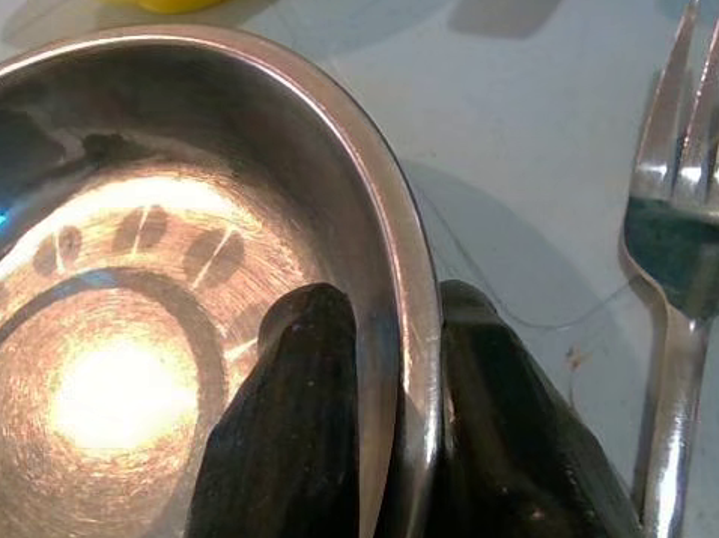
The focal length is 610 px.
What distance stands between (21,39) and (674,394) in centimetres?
28.1

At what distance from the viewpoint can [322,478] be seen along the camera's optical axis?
0.197 feet

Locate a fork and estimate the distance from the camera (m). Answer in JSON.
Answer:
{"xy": [707, 221], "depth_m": 0.113}

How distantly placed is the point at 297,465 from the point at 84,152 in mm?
119

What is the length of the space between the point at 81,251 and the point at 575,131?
12.2cm

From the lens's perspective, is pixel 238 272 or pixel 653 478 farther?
pixel 238 272

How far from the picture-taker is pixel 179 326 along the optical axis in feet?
0.436

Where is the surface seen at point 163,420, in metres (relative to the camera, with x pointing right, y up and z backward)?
(-0.040, -0.031, -0.122)

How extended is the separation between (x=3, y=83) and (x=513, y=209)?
0.410 feet

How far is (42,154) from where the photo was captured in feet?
0.487

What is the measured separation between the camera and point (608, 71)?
0.143 metres

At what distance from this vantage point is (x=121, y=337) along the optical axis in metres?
0.137

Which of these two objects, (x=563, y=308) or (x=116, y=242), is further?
(x=116, y=242)

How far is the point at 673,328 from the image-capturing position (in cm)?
10.3

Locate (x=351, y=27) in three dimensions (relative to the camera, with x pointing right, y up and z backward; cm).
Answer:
(-0.3, 7.3, -18.5)

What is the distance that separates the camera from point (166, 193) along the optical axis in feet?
0.486

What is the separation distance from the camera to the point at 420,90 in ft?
0.523

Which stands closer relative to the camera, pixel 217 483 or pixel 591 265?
pixel 217 483
